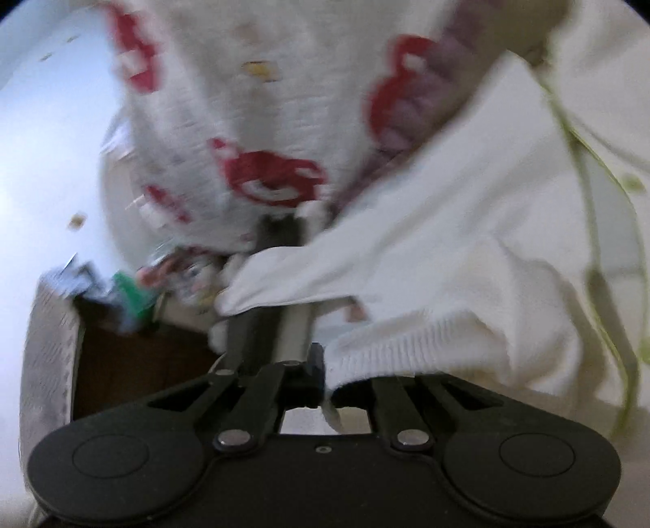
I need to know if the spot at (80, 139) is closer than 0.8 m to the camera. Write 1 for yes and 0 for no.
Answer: 0
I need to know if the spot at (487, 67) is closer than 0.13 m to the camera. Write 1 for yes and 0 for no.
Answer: 0
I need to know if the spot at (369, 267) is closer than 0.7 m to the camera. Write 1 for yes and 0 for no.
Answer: 1
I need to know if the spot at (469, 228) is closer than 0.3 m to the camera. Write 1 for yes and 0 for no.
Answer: 1
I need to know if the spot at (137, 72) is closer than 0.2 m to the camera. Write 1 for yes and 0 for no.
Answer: 0
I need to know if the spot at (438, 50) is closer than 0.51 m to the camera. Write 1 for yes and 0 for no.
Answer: 1
